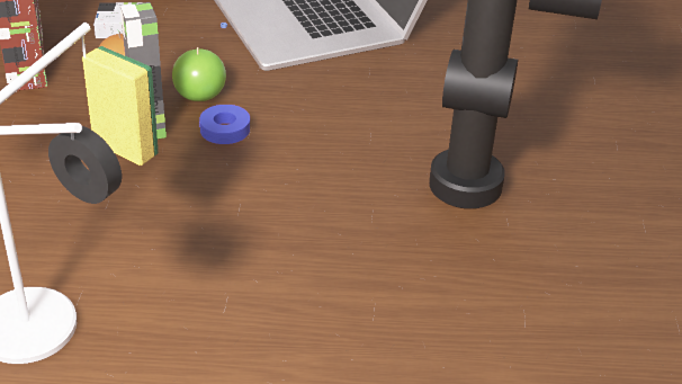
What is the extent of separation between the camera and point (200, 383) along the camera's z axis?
1091mm

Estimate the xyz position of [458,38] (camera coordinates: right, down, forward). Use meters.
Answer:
(0.189, -0.247, 1.673)

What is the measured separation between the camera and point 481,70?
4.026 ft

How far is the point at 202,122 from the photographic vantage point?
1.43 metres

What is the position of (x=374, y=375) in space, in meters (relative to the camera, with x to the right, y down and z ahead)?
(0.035, 0.196, 1.111)

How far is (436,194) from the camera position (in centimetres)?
134.5

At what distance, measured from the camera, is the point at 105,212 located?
51.23 inches

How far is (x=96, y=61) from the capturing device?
1048 millimetres

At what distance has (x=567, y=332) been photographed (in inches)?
46.19

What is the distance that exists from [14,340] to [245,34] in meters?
0.70

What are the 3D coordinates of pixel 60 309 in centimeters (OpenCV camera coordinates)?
(-31.5, 13.2, 114.6)

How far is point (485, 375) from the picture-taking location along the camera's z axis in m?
1.12

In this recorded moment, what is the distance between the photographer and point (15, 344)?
3.617 ft
